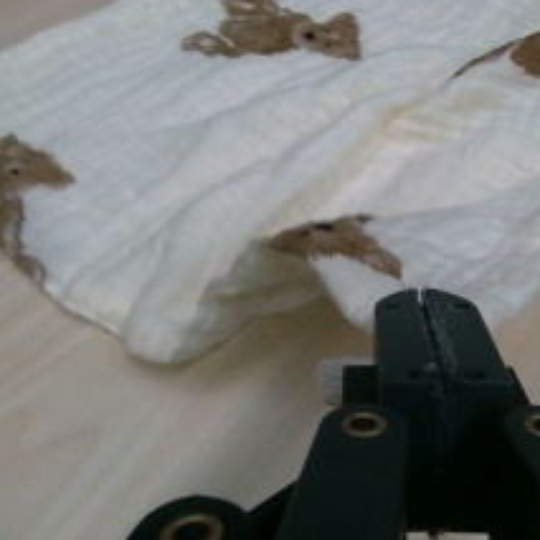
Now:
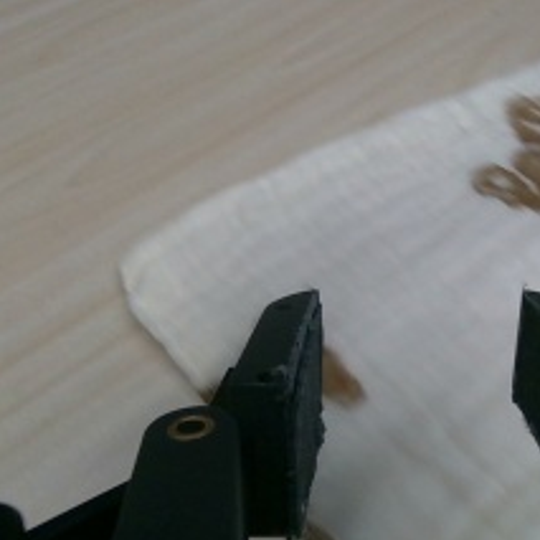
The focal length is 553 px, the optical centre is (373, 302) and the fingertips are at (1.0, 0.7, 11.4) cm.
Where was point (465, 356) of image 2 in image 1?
[155, 150]
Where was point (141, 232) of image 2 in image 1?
out of view
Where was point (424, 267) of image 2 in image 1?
[131, 100]
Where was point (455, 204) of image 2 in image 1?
[164, 59]
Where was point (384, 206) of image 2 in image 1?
[106, 64]
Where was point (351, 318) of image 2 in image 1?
[69, 135]
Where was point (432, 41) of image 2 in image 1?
out of view
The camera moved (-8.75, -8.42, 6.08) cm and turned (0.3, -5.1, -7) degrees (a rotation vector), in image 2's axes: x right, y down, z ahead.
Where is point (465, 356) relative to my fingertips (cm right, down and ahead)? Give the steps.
Match in image 1: (155, 150)
Lens distortion: small
Corrected for the turn = (155, 150) rotated by (-0.3, 5.1, 7) degrees = (229, 136)
Shift in x = 229 - 465 = -236 px
Pixels from centre = 229 - 373 = -144 px
Depth = (focal length * move right - pixels from centre * move ahead) / shift = (553 * (-8.75) - (-144) * 6.08) / (-236) = (-4838.75 - (-875.52)) / (-236) = -3963.23 / (-236) = 16.8 cm
Right of the camera = (x - centre x) * depth / focal length = (465 - 373) * 16.8 / 553 = 2.8 cm
Down from the camera = (y - centre y) * depth / focal length = (356 - 302) * 16.8 / 553 = 1.6 cm
From the fingertips = (right, down, depth) - fingertips = (2.8, 1.6, 16.8) - (1.0, 0.7, 11.4) = (1.8, 0.9, 5.4) cm
If I closed now, would that point be between the fingertips? no
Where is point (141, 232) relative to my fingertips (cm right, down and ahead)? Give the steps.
Match in image 1: out of view, so can't triangulate
Depth: about 18.4 cm
Right of the camera = (x - centre x) * depth / focal length = (141 - 373) * 18.4 / 553 = -7.7 cm
Down from the camera = (y - centre y) * depth / focal length = (232 - 302) * 18.4 / 553 = -2.3 cm
From the fingertips = (right, down, depth) - fingertips = (-7.7, -2.3, 18.4) - (1.0, 0.7, 11.4) = (-8.7, -3.0, 7.0) cm
If I closed now, would that point be between the fingertips? no
